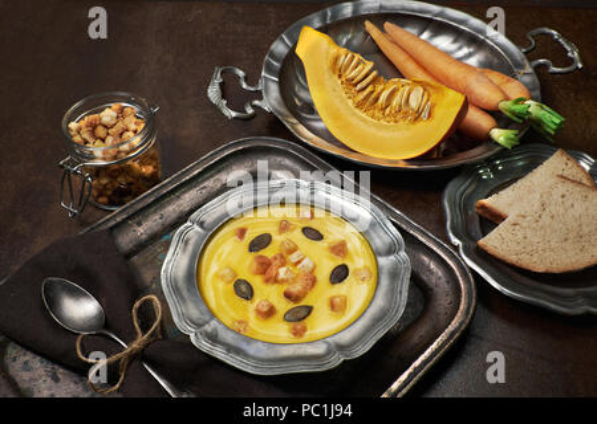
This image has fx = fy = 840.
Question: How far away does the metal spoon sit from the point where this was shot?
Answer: 28.3 in

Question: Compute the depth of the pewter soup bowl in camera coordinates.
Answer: 26.6 in

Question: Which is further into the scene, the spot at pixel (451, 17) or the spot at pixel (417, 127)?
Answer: The spot at pixel (451, 17)

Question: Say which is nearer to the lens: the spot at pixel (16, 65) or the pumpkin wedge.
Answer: The pumpkin wedge

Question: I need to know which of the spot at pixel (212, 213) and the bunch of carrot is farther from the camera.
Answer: The bunch of carrot

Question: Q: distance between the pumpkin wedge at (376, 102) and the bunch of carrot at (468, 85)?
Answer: 4.4 in

